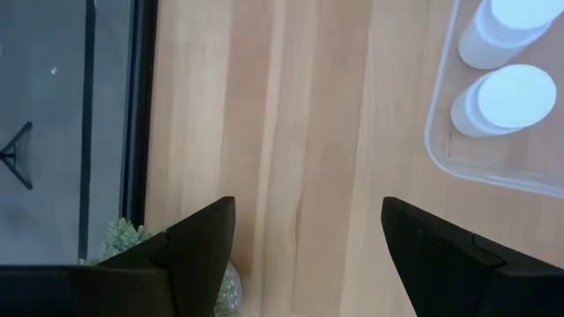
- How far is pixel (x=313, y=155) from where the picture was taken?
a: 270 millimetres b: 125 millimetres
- a: 270 millimetres
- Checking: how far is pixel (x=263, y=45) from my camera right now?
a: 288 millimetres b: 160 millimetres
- a: 288 millimetres
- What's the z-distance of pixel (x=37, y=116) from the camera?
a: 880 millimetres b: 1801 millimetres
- b: 1801 millimetres
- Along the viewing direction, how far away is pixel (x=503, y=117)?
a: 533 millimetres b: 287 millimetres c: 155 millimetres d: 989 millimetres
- c: 155 millimetres
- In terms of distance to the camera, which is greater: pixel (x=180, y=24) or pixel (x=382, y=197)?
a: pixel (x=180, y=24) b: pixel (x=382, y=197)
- a: pixel (x=180, y=24)
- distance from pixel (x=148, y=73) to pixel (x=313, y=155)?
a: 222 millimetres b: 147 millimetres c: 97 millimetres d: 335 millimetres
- a: 222 millimetres
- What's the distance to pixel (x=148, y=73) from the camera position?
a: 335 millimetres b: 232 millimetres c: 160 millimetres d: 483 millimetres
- a: 335 millimetres
